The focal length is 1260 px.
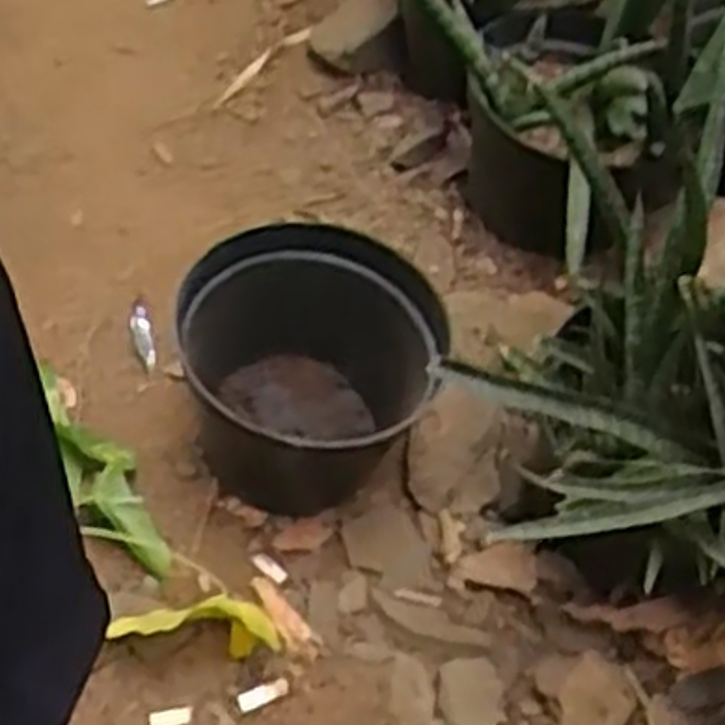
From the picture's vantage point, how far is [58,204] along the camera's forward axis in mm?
1057

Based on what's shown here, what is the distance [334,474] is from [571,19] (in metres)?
0.446

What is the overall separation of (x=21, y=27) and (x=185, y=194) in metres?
0.270

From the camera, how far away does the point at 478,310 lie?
0.974 m

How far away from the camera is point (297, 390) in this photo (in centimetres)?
90.6

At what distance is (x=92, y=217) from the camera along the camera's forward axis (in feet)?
3.440

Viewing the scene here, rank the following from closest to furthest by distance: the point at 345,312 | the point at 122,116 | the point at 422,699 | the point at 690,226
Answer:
the point at 690,226
the point at 422,699
the point at 345,312
the point at 122,116

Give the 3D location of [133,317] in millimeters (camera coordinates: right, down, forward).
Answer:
(-175, -34, 959)

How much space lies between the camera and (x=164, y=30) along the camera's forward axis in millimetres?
1193

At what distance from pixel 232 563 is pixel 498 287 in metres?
0.315

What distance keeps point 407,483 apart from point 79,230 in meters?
0.361

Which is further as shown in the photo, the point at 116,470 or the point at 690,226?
the point at 116,470

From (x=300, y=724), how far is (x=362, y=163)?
51.1cm

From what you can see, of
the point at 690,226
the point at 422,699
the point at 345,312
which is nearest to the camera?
the point at 690,226

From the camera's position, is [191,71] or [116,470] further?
[191,71]

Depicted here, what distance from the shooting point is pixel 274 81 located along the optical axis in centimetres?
116.2

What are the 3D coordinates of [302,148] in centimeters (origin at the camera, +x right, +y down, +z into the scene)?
(-5.2, -18.7, 110.0)

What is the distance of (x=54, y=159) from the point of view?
1.067 m

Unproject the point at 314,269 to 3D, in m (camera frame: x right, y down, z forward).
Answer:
(-0.033, -0.064, 0.863)

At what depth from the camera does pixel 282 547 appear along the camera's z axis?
2.780 feet

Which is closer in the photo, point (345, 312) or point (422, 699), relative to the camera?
point (422, 699)

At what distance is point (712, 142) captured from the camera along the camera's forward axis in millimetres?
777

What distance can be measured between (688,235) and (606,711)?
0.959 ft
